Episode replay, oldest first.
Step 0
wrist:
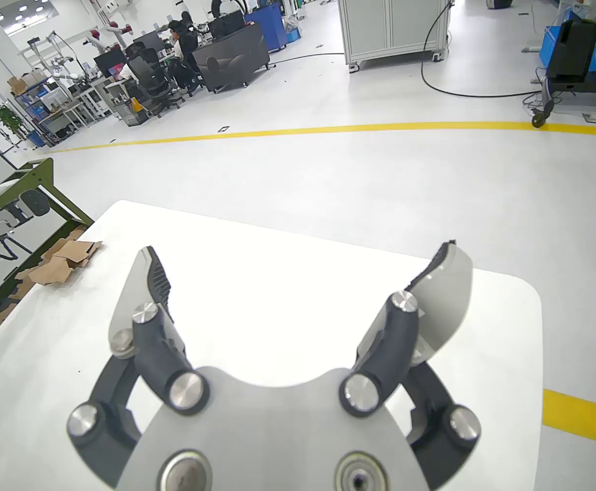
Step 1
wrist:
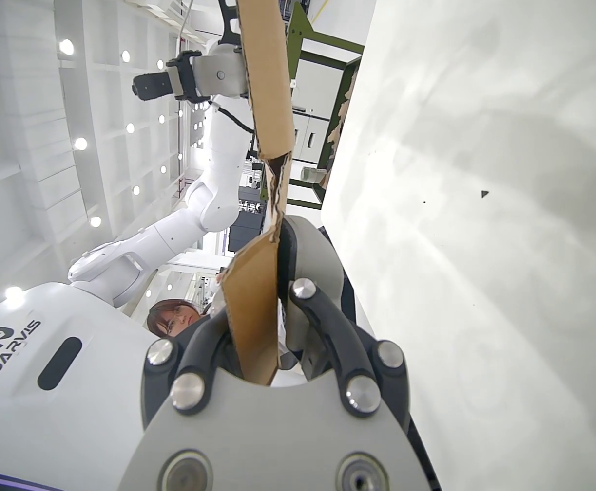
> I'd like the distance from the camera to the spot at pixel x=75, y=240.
3968 mm
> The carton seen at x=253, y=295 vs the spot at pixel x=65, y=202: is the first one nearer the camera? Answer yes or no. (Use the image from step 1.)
yes
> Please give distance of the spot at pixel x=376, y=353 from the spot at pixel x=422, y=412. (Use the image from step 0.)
35 mm
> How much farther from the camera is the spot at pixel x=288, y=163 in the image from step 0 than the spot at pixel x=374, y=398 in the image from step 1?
1600 mm
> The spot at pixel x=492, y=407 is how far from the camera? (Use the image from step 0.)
223 mm
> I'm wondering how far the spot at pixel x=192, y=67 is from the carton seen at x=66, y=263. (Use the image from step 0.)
3498 mm
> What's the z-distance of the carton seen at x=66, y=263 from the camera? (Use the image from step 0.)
513 mm
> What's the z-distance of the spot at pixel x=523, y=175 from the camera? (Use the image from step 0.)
1085 mm
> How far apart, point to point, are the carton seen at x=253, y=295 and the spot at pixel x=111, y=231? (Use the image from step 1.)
6252 mm
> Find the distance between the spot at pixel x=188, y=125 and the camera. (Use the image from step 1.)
6424 mm
